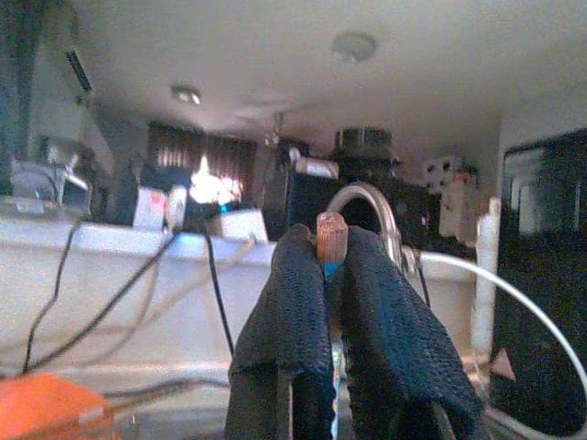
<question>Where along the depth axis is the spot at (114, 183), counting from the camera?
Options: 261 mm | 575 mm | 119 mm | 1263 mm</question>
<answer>575 mm</answer>
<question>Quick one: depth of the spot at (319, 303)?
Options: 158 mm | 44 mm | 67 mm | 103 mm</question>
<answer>67 mm</answer>
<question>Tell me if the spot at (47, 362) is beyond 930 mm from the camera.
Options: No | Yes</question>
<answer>No</answer>
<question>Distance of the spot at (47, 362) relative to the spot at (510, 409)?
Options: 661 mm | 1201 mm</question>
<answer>661 mm</answer>
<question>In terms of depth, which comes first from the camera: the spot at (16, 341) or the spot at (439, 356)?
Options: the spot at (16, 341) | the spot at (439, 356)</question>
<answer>the spot at (439, 356)</answer>
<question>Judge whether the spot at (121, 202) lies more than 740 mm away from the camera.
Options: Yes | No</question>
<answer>No</answer>
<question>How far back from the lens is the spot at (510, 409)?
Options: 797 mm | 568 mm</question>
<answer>568 mm</answer>
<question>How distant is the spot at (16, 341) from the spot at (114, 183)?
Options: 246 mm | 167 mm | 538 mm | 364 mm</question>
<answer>246 mm</answer>
